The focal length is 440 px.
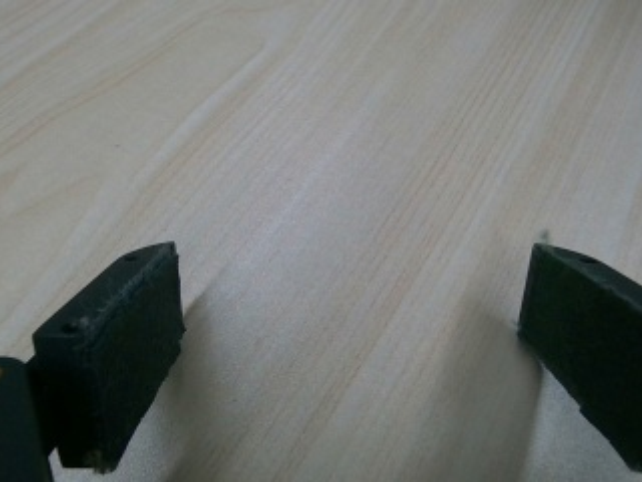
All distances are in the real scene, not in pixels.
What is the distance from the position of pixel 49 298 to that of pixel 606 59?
7.38 inches

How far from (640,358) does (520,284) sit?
0.148ft

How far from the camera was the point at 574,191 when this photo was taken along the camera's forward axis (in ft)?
0.404

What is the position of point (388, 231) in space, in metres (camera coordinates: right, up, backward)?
(0.018, 0.002, -0.116)

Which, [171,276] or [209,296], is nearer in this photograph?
[171,276]

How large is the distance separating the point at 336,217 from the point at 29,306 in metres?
0.079

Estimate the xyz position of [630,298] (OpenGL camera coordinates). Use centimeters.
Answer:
(4.8, -0.9, -6.7)

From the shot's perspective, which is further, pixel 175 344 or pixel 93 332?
pixel 175 344

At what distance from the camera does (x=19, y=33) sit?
0.152m

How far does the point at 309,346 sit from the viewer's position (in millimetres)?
101

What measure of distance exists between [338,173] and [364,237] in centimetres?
2.2

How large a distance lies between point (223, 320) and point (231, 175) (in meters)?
0.042

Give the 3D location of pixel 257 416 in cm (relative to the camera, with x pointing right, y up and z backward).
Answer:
(-1.4, -3.8, -9.4)

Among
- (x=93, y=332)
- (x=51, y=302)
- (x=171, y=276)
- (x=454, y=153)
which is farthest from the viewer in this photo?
(x=454, y=153)

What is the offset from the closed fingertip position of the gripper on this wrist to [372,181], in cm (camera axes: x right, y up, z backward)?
(0.7, 2.4, -1.0)

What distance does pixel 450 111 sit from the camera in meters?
0.137

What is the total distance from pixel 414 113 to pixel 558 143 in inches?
1.73

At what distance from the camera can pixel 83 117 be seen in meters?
0.133

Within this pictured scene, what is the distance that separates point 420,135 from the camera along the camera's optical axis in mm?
132

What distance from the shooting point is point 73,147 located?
0.417 ft

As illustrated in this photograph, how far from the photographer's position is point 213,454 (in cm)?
9.0

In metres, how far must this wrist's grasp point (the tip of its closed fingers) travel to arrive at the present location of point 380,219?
0.016

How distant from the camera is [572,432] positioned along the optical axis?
9.4 cm

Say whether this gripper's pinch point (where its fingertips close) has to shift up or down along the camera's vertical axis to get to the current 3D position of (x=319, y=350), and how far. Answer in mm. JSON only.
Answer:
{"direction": "down", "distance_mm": 18}

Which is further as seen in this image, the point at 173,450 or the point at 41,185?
the point at 41,185

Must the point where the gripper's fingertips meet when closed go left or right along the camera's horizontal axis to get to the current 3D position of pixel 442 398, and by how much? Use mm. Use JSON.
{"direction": "right", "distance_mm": 19}

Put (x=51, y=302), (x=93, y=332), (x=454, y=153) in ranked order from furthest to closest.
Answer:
(x=454, y=153) > (x=51, y=302) > (x=93, y=332)
